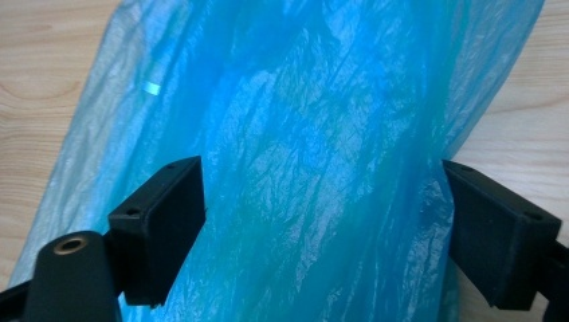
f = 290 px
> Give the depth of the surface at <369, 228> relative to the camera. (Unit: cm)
9.1 cm
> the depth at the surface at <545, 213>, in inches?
2.4 in
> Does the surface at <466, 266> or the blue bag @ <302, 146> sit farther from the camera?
the blue bag @ <302, 146>
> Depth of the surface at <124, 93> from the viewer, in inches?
7.2 in
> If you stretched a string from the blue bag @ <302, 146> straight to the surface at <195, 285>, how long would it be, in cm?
6.3 cm
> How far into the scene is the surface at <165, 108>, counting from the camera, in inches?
6.5 in
